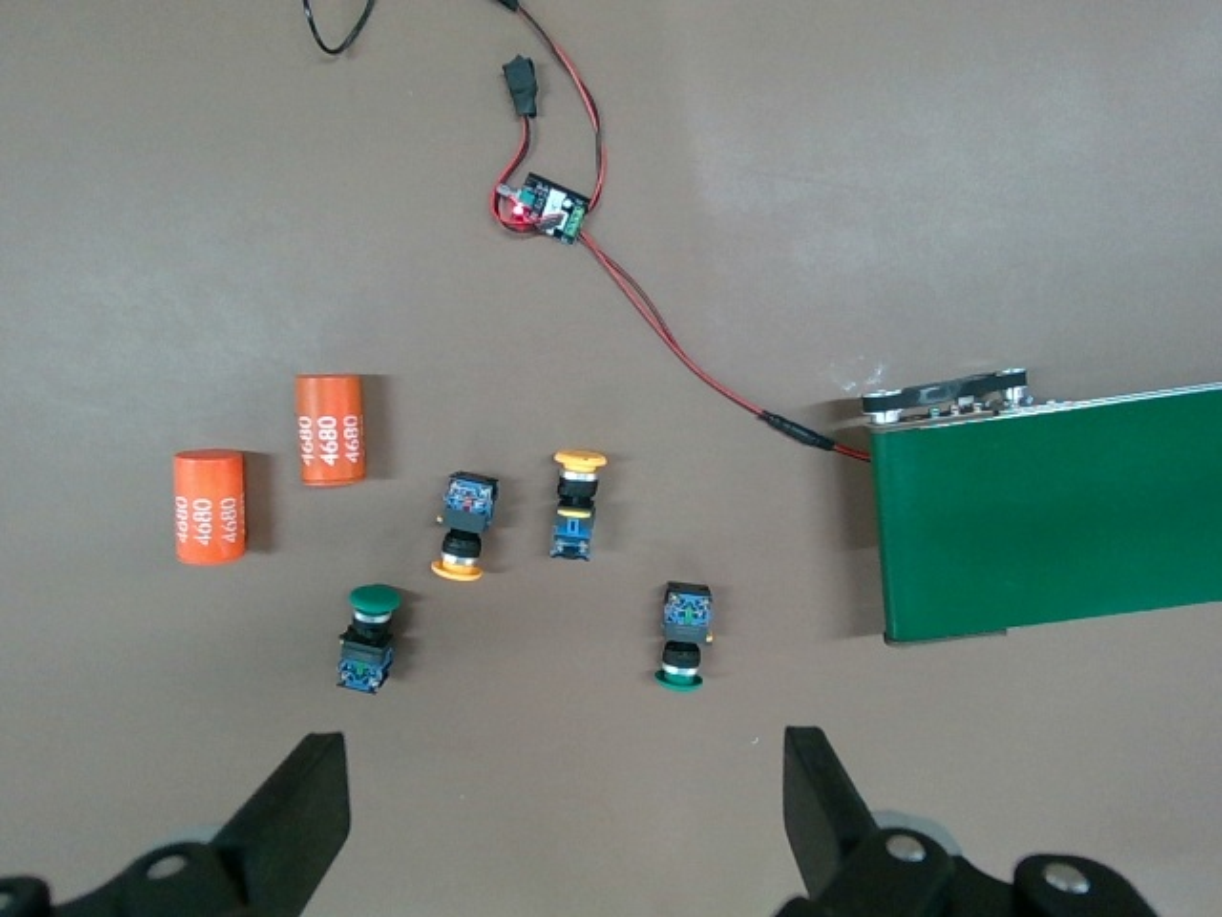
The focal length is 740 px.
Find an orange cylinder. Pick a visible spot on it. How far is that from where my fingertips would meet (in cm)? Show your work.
Where the fingertips would meet: at (570, 746), depth ≈ 16.4 cm
Orange cylinder: at (210, 478), depth ≈ 54.1 cm
Ahead = object depth - fingertip depth = 54.1 - 16.4 = 37.7 cm
Right of the fingertips ≈ -28.8 cm
Down from the fingertips ≈ -5.4 cm
Total distance = √(ahead² + right² + down²) = √(37.7² + (-28.8)² + (-5.4)²) = 47.7 cm
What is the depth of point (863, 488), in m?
0.568
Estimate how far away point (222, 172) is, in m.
0.538
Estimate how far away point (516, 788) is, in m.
0.617
